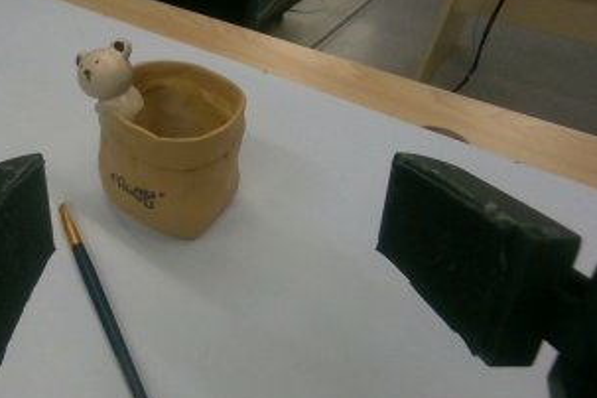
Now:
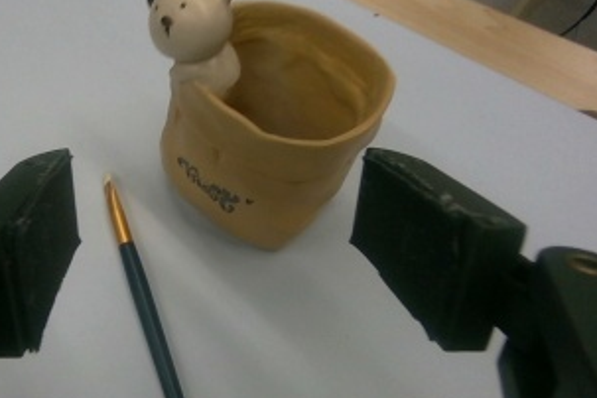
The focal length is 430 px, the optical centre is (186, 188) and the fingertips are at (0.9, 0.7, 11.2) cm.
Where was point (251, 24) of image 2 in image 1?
[153, 77]
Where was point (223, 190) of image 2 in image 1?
[143, 190]
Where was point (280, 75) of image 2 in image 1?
[182, 111]
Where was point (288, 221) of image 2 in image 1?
[196, 208]
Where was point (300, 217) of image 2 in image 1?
[204, 205]
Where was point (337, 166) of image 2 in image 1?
[215, 155]
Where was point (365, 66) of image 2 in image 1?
[230, 93]
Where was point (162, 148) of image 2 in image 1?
[100, 172]
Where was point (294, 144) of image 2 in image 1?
[179, 142]
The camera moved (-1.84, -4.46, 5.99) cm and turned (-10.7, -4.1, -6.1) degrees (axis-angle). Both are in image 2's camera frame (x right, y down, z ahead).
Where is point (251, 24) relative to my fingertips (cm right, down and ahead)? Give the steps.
Match in image 1: (153, 77)
Lens distortion: small
With the camera's turn undone = (153, 77) rotated by (10.7, 4.1, 6.1) degrees = (200, -15)
Disparity in x = 200 - 251 = -51 px
Pixels from centre = 200 - 186 = 14 px
Depth = (focal length · move right - pixels from centre · move ahead) / disparity = (430 · (-1.84) - 14 · 5.99) / (-51) = (-791.2 - 83.86) / (-51) = -875.06 / (-51) = 17.2 cm
Right of the camera = (x - centre x) · depth / focal length = (251 - 186) · 17.2 / 430 = 2.6 cm
Down from the camera = (y - centre y) · depth / focal length = (24 - 188) · 17.2 / 430 = -6.6 cm
Offset = (right, down, depth) - fingertips = (2.6, -6.6, 17.2) - (0.9, 0.7, 11.2) = (1.7, -7.3, 6.0) cm
Would the fingertips close on that exact spot? no
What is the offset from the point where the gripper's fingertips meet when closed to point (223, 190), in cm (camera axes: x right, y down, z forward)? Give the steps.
Match in image 1: (143, 190)
Lens distortion: small
With the camera's turn undone = (143, 190) rotated by (10.7, 4.1, 6.1) degrees = (178, 106)
Disparity in y = 106 - 190 = -84 px
Pixels from centre = 106 - 188 = -82 px
Depth = (focal length · move down - pixels from centre · move ahead) / disparity = (430 · (-4.46) - (-82) · 5.99) / (-84) = (-1917.8 - (-491.18)) / (-84) = -1426.62 / (-84) = 17.0 cm
Right of the camera = (x - centre x) · depth / focal length = (223 - 186) · 17.0 / 430 = 1.5 cm
Down from the camera = (y - centre y) · depth / focal length = (190 - 188) · 17.0 / 430 = 0.1 cm
Offset = (right, down, depth) - fingertips = (1.5, 0.1, 17.0) - (0.9, 0.7, 11.2) = (0.6, -0.6, 5.8) cm
Would the fingertips close on that exact spot? no
